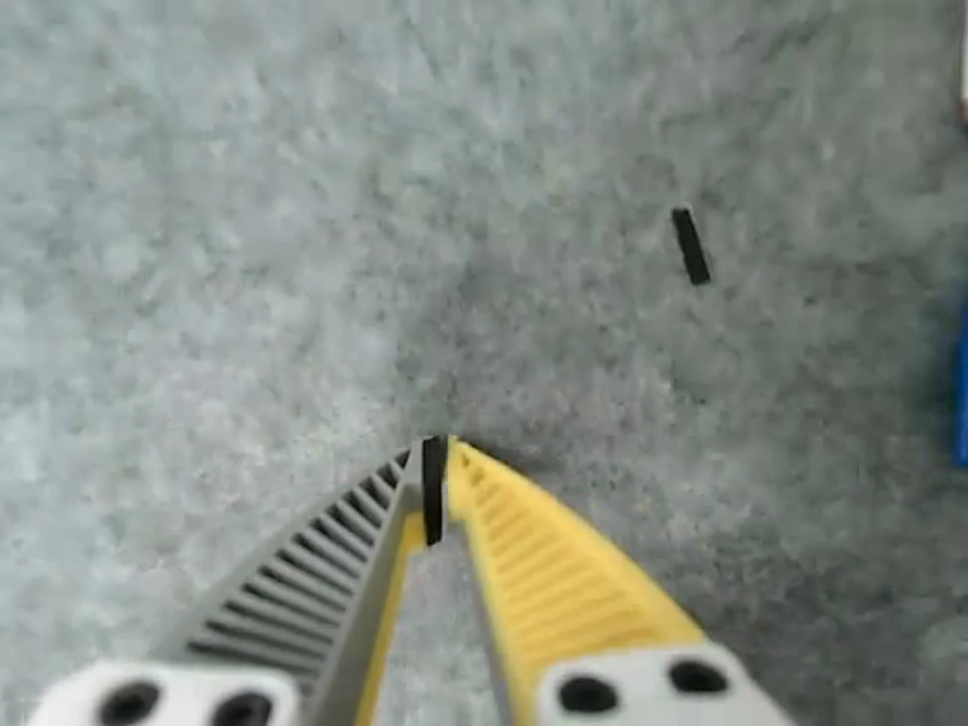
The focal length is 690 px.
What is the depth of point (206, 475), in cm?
12.2
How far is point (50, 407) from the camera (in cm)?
11.9
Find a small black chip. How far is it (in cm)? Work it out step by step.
Pixel: (691, 247)
Endpoints: (679, 208), (701, 285)
Apparent size = sqrt((701 - 679)^2 + (285 - 208)^2) = 80 px
Real size: about 1.3 cm
Depth = focal length * real size / apparent size = 690 * 1.3 / 80 = 11.2 cm
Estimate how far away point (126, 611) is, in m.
0.129
